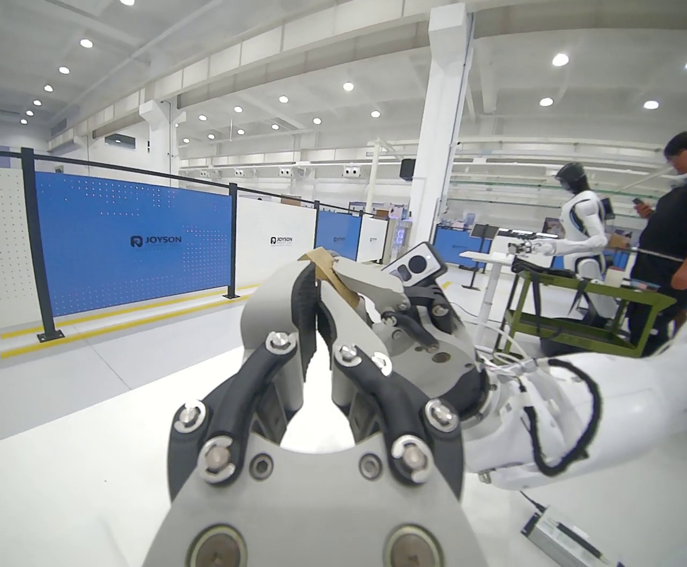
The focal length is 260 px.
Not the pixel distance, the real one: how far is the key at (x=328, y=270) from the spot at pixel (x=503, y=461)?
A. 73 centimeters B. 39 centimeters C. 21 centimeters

C

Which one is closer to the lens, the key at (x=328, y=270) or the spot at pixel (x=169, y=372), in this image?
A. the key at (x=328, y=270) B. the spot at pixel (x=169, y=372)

A

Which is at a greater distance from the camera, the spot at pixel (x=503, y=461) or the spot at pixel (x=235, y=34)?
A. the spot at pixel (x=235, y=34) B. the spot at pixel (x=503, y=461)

A

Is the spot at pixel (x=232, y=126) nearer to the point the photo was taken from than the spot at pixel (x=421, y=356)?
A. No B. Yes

A

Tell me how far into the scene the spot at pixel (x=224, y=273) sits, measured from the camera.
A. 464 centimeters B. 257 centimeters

B

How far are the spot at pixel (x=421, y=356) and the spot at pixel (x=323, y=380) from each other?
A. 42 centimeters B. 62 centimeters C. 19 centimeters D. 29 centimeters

A

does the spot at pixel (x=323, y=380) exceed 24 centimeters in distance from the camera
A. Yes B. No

A

